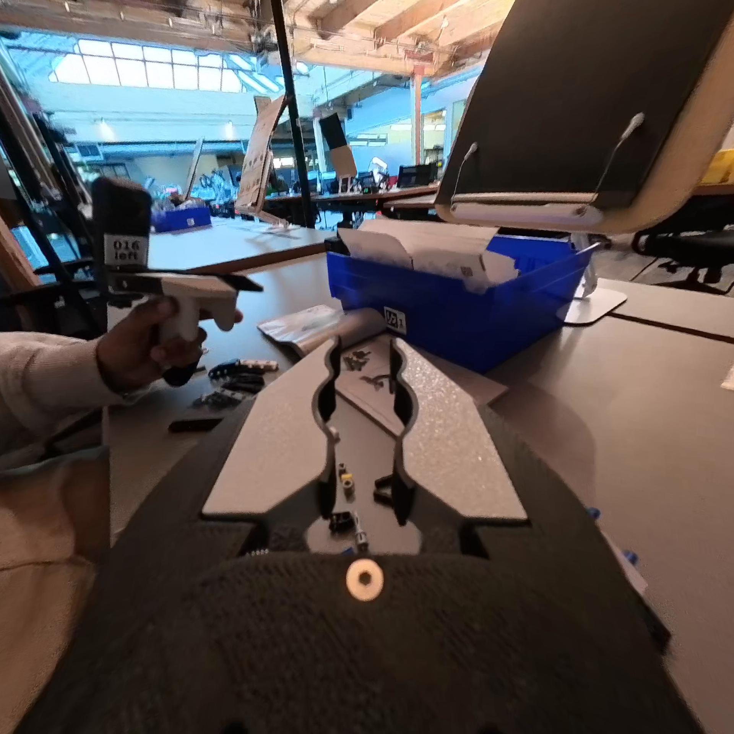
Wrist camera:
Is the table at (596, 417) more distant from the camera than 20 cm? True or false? true
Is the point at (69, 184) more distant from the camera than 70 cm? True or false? true
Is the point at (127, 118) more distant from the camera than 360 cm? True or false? true
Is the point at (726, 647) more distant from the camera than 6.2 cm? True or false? true
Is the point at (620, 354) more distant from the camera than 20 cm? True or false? true
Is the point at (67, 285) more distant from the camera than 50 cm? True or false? true
